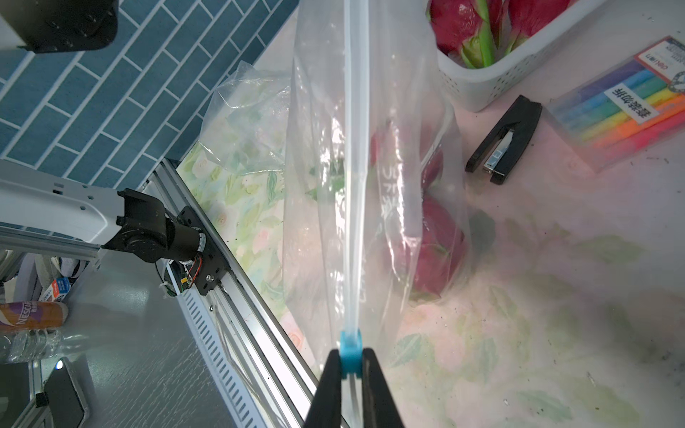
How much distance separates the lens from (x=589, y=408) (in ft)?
0.732

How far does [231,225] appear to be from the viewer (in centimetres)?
47.3

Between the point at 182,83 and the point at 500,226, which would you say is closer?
the point at 500,226

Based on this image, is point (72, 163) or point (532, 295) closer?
point (532, 295)

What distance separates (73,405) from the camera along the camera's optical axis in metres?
0.483

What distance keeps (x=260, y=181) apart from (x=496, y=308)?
43.0 centimetres

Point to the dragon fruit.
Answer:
(437, 252)

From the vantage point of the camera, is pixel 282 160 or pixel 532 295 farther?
pixel 282 160

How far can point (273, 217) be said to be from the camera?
43.8 centimetres

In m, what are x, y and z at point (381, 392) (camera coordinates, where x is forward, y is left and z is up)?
(0.071, -0.011, -0.047)

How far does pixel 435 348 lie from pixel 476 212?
0.166 m

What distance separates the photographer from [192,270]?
0.460m

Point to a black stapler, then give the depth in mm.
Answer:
(503,139), 302 mm

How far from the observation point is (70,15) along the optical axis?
0.160 metres

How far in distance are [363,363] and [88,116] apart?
735mm

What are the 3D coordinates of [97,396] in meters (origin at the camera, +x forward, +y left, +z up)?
(0.477, 0.497, -0.323)

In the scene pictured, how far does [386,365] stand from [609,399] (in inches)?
8.21

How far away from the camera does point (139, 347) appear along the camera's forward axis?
47.3 centimetres

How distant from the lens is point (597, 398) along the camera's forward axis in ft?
0.732
